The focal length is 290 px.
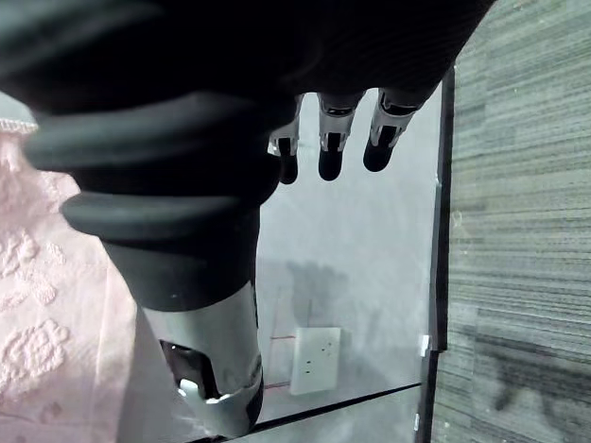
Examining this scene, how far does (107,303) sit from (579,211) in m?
0.718

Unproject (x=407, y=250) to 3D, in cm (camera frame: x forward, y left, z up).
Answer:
(59.9, -23.2, -6.1)

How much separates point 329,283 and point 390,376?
9.63 inches

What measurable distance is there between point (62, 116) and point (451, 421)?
75.1 centimetres

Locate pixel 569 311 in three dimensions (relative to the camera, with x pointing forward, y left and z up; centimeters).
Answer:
(48.5, -46.4, -15.2)

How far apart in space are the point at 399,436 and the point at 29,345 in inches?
23.86

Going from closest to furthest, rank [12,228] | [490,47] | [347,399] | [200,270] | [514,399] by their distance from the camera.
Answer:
[200,270]
[12,228]
[347,399]
[514,399]
[490,47]

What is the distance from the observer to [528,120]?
60.7cm

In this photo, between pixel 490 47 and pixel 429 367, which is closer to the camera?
pixel 429 367

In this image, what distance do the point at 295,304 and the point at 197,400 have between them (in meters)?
0.313

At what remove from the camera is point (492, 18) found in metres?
0.712

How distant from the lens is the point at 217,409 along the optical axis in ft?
0.242

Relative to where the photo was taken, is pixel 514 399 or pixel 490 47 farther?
pixel 490 47

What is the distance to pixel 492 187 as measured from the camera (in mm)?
623

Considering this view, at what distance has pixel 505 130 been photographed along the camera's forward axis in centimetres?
63.4

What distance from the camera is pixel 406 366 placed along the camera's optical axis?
56.2cm

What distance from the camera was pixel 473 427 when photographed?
0.534 meters

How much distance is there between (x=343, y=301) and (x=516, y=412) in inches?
15.08

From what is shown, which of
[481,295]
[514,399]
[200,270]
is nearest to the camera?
[200,270]

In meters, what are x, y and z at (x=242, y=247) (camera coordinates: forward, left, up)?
(0.062, 0.012, -0.006)

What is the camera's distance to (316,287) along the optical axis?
40.5 centimetres

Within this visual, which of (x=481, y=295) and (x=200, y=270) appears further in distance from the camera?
(x=481, y=295)

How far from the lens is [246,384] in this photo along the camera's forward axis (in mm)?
77
